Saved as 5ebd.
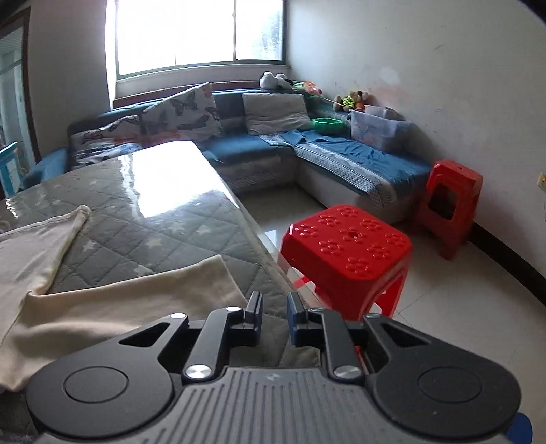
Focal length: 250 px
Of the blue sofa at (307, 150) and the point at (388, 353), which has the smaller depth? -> point at (388, 353)
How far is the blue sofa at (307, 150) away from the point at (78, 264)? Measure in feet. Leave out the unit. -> 5.2
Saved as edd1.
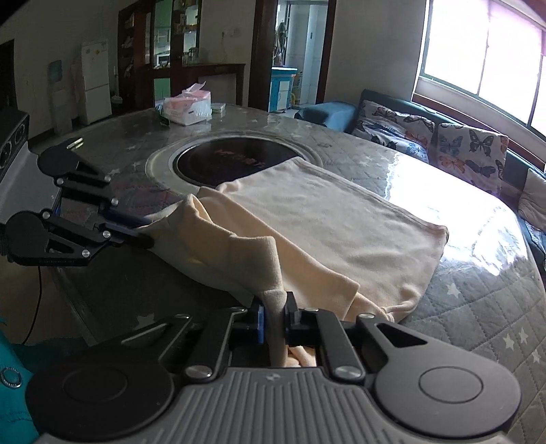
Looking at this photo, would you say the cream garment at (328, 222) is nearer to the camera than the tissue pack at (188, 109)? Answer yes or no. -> Yes.
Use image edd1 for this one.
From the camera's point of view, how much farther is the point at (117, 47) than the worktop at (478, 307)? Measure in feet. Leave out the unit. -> 9.0
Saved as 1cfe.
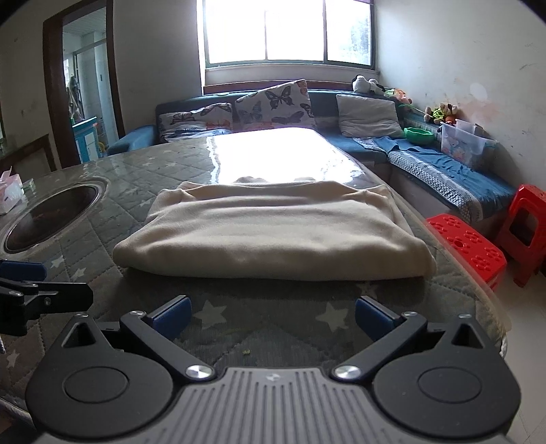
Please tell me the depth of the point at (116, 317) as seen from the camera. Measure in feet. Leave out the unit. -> 0.6
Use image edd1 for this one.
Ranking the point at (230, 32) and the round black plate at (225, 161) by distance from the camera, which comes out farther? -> point at (230, 32)
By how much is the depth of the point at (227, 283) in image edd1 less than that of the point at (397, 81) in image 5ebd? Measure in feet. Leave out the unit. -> 4.5
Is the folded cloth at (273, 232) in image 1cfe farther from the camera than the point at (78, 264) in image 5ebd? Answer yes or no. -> No.
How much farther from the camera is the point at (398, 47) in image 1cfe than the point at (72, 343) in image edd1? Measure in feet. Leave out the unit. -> 5.9
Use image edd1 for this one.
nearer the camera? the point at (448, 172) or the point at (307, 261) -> point at (307, 261)
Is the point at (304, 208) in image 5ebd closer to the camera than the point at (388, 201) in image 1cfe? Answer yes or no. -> No.
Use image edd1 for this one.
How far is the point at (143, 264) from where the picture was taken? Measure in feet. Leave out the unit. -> 0.8
